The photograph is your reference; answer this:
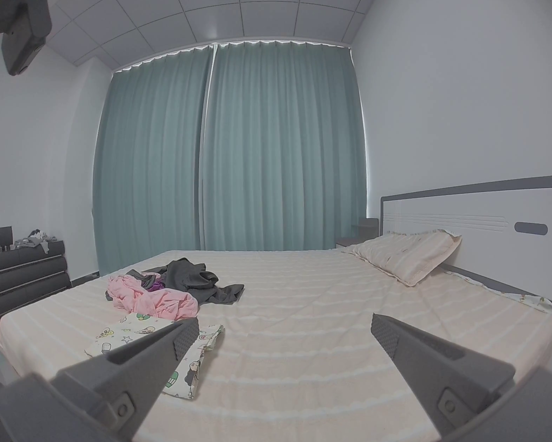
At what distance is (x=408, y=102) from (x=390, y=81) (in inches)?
13.20

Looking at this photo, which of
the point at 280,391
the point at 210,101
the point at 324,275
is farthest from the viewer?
the point at 210,101

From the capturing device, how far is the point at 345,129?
1.780 metres

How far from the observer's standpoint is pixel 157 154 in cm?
174.2

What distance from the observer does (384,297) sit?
22.49 inches

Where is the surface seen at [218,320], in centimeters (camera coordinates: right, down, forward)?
(-17.4, 29.6, 49.0)

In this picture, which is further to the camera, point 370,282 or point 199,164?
point 199,164

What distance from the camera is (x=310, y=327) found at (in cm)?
45.0

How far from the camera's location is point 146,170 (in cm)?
174.7

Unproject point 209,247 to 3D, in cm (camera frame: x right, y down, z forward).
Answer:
(-68.3, 26.2, 179.6)

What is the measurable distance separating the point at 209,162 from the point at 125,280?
143.7 centimetres

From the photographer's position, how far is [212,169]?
1.763 metres

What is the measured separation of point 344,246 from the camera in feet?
5.711

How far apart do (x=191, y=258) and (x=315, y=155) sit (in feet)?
4.894

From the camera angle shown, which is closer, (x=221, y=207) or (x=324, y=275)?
(x=324, y=275)

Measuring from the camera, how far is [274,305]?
580mm

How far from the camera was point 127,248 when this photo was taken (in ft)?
5.790

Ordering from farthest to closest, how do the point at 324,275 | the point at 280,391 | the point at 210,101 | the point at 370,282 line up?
the point at 210,101 > the point at 324,275 > the point at 370,282 > the point at 280,391

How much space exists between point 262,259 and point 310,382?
1.034 meters

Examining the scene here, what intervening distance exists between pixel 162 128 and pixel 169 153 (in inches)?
13.14

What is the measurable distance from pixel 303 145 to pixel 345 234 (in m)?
1.034

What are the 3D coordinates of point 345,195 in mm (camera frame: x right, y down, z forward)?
(734, -272, 1850)
